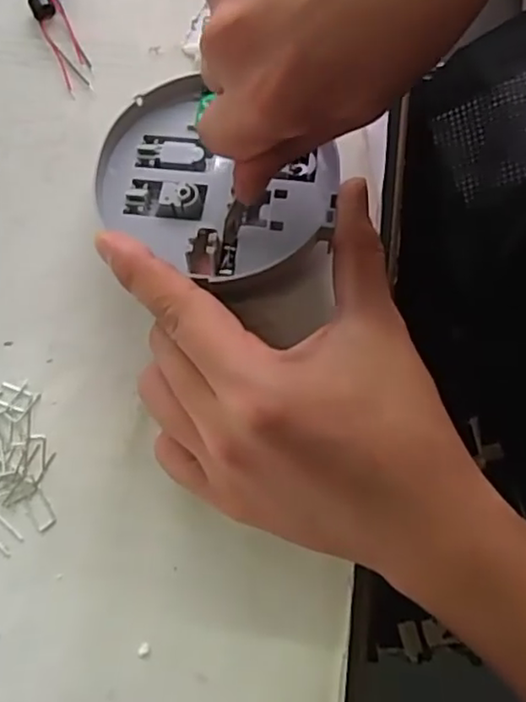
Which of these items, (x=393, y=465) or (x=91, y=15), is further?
(x=91, y=15)

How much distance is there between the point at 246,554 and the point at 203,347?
0.099m

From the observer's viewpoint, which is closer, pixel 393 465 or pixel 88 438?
pixel 393 465

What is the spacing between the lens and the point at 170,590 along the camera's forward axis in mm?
282

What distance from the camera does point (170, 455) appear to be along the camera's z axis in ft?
0.881

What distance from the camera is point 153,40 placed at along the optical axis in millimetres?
300

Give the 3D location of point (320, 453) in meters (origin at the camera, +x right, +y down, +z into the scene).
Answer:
(0.018, 0.031, 0.227)

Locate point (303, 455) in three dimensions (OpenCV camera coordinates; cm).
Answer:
(1.3, 3.2, 22.7)

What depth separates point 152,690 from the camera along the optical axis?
0.279m

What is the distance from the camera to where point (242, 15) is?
7.18 inches

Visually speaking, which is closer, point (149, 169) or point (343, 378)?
point (343, 378)

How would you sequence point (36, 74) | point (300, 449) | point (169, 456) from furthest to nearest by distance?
point (36, 74) → point (169, 456) → point (300, 449)

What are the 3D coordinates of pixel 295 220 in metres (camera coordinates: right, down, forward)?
(0.013, -0.057, 0.269)

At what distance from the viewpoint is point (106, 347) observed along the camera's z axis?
0.291 m

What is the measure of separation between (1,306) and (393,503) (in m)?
0.186

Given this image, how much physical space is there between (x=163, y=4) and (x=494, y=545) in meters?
0.282

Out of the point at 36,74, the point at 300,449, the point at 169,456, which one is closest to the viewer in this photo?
the point at 300,449

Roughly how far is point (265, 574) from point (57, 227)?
0.174m

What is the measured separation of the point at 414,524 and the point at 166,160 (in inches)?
6.89

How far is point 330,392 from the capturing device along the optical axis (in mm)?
226

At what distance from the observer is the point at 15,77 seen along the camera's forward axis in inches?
11.69

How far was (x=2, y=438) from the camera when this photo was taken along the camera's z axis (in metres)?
0.285

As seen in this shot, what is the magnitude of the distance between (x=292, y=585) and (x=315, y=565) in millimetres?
12
